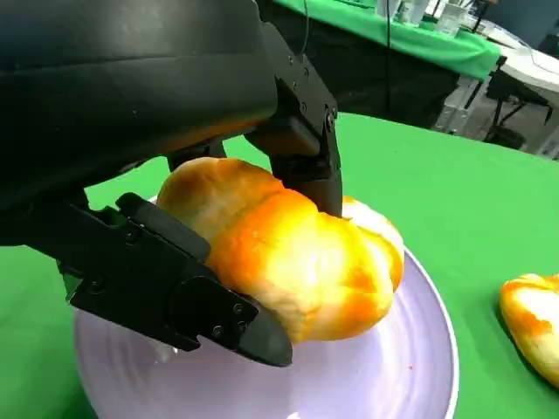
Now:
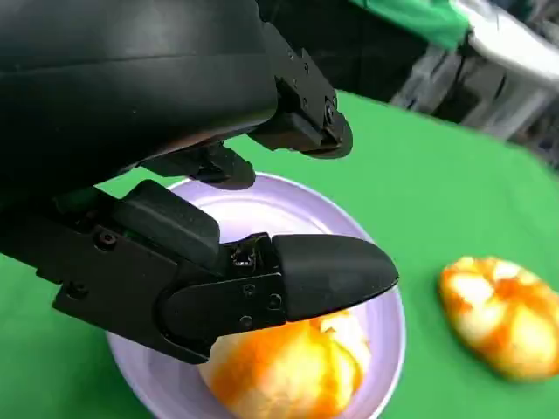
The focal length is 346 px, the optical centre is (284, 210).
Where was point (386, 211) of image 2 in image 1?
[425, 225]
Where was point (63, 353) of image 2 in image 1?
[26, 365]
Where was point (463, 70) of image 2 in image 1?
[501, 114]
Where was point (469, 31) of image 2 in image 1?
[501, 61]
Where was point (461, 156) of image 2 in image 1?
[509, 174]
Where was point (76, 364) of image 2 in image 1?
[39, 379]
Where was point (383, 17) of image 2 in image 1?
[409, 54]
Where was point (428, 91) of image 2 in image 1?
[465, 124]
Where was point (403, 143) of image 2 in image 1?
[439, 161]
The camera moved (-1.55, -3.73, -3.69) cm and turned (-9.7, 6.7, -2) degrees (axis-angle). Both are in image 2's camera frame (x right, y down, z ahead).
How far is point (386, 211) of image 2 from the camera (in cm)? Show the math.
Same point in image 1: (425, 225)
Lens distortion: small
With the camera's turn undone = (425, 225) rotated by (9.7, -6.7, 2) degrees = (381, 171)
Shift in y = 171 − 211 = -40 px
Pixels from centre = 171 − 210 = -39 px
Depth = (focal length × move down − pixels from centre × move ahead) ÷ shift = (346 × (-3.73) − (-39) × (-3.69)) ÷ (-40) = (-1290.58 − 143.91) ÷ (-40) = -1434.49 ÷ (-40) = 35.9 cm
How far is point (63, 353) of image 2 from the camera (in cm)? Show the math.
Same point in image 1: (26, 365)
Lens distortion: small
With the camera's turn undone = (26, 365) rotated by (9.7, -6.7, 2) degrees = (-29, 301)
Shift in x = -29 − 63 = -92 px
Pixels from centre = -29 − 284 = -313 px
Depth = (focal length × move right − pixels from centre × move ahead) ÷ shift = (346 × (-1.55) − (-313) × (-3.69)) ÷ (-92) = (-536.3 − 1154.97) ÷ (-92) = -1691.27 ÷ (-92) = 18.4 cm
